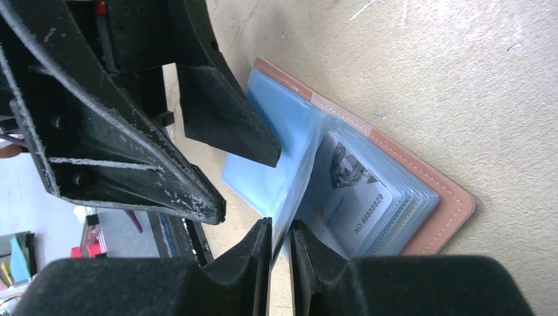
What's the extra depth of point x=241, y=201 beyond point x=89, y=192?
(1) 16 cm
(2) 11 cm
(2)
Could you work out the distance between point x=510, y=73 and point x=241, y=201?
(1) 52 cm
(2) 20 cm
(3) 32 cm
(2)
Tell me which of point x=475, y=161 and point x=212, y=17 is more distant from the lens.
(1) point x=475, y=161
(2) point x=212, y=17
(2)
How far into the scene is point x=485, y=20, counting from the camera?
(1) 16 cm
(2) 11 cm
(2)
